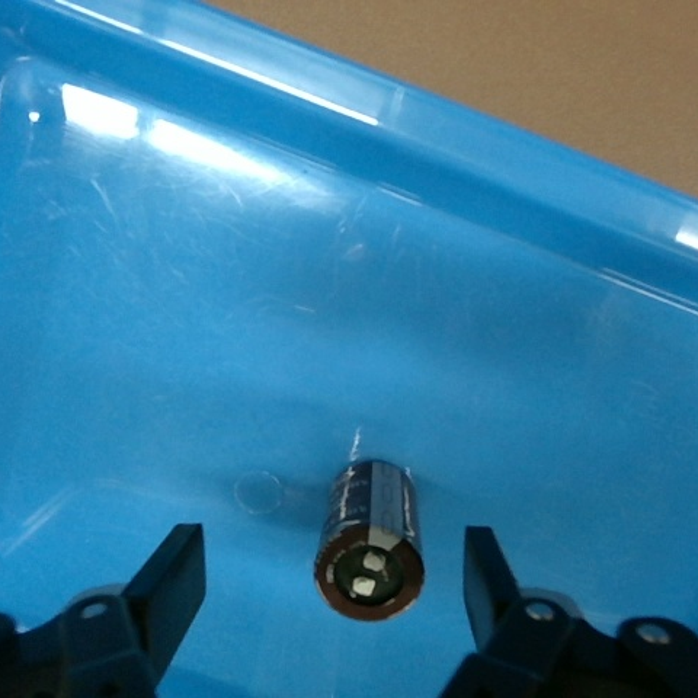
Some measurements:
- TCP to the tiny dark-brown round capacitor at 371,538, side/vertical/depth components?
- right by 1.1cm, up by 1.4cm and back by 1.3cm
